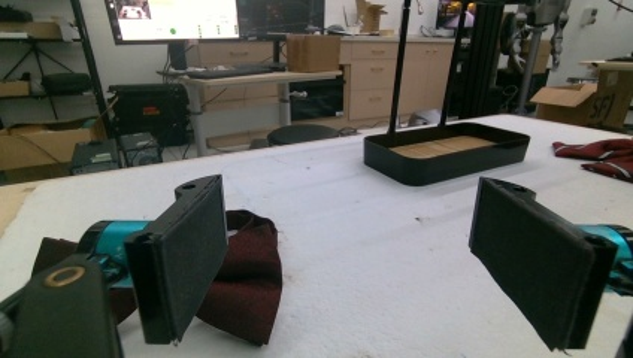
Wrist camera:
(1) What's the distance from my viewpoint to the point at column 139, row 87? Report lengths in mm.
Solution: It's 2312 millimeters away.
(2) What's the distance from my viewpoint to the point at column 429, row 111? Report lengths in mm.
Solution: It's 3390 millimeters away.
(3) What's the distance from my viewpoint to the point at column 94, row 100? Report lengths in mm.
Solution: It's 2427 millimeters away.
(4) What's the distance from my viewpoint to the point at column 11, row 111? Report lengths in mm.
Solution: It's 2279 millimeters away.
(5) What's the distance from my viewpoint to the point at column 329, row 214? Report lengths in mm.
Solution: It's 280 millimeters away.
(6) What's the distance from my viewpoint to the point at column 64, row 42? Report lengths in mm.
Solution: It's 2355 millimeters away.
